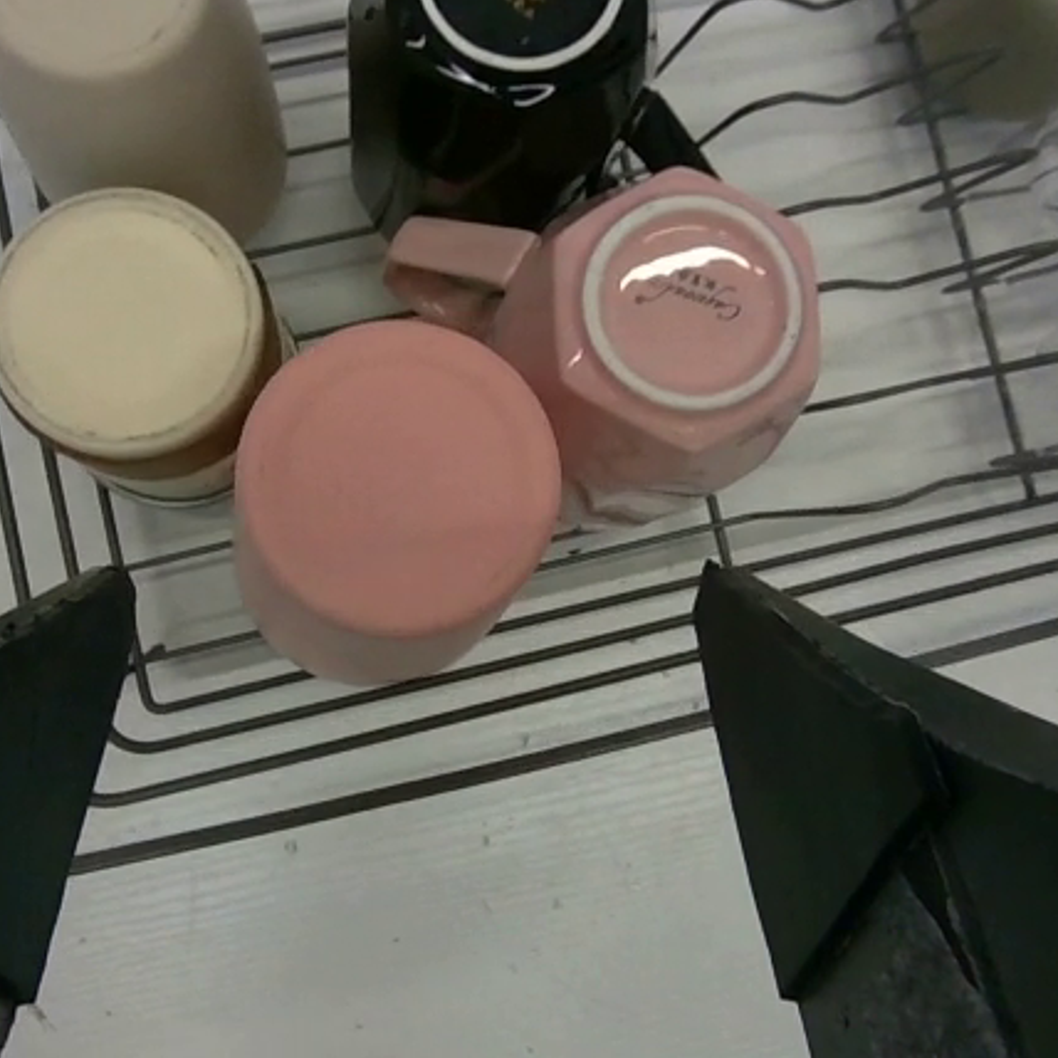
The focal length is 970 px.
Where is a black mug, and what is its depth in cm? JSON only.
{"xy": [500, 6], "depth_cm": 20.9}
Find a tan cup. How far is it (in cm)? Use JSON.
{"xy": [122, 55], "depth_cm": 20.8}
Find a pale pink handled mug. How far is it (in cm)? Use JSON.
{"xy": [653, 315], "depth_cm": 20.7}
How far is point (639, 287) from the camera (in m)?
0.207
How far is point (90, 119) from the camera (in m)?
0.214
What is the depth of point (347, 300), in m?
0.337
